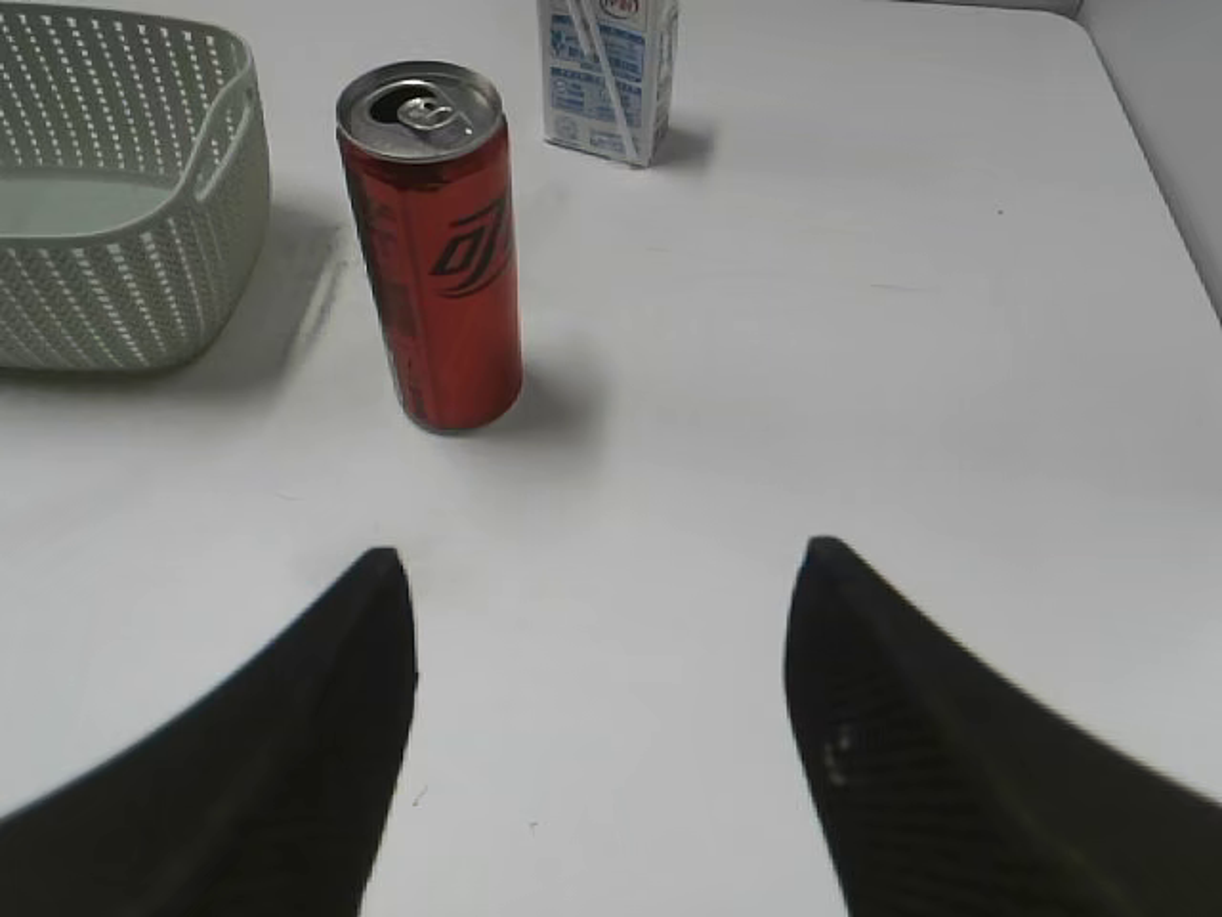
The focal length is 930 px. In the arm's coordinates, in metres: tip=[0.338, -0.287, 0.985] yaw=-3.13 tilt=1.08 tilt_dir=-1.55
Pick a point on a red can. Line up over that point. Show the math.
Red can: at (422, 132)
Where the gripper would land: (616, 906)
Offset right in the picture ≈ -0.054 m
Offset up in the picture ≈ 0.194 m
Picture right, in the arm's axes = (cos(yaw), sin(yaw)) = (cos(-3.13), sin(-3.13)) = (-1.000, -0.012)
Picture up, in the arm's axes = (-sin(yaw), cos(yaw)) = (0.012, -1.000)
Move = offset right × picture right + offset up × picture up = -0.054 × (-1.000, -0.012) + 0.194 × (0.012, -1.000) = (0.056, -0.193) m
Goal = tip + move = (0.338, -0.287) + (0.056, -0.193) = (0.394, -0.480) m
Length of the move = √(0.056² + (-0.193)²) = 0.201 m
Already lined up (within 0.02 m)? 0.201 ≥ 0.02, so no
